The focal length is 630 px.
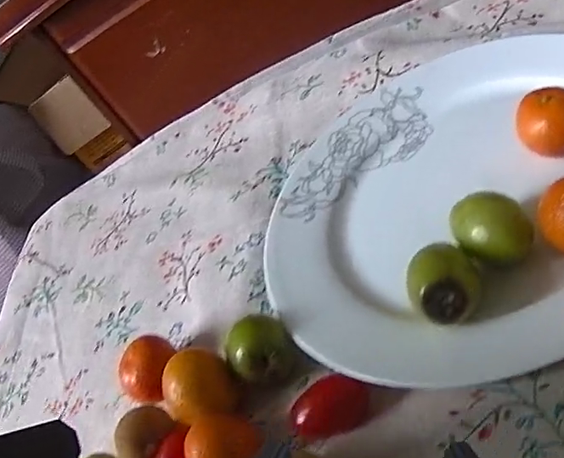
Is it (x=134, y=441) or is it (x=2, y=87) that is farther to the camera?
(x=2, y=87)

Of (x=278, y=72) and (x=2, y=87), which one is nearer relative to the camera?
(x=278, y=72)

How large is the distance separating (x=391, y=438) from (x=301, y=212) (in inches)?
5.19

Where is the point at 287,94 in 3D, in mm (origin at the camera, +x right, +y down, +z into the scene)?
(2, -89, 412)

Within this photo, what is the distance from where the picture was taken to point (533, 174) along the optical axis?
257 mm

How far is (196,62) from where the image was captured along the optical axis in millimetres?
443

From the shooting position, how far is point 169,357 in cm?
29.0

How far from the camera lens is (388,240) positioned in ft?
0.92

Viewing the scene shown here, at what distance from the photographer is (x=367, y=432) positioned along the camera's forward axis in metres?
0.22

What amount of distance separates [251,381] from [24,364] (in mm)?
221

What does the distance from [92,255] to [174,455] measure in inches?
9.02

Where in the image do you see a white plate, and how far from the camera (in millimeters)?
[369, 255], 278 millimeters

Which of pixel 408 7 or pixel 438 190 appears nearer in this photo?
pixel 438 190

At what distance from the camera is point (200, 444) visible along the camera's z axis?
0.758 ft

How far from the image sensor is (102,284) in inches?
16.07

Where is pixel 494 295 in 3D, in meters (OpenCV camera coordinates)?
(0.078, 0.024, 0.224)

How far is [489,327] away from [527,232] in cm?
3.8

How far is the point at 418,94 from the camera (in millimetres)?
331
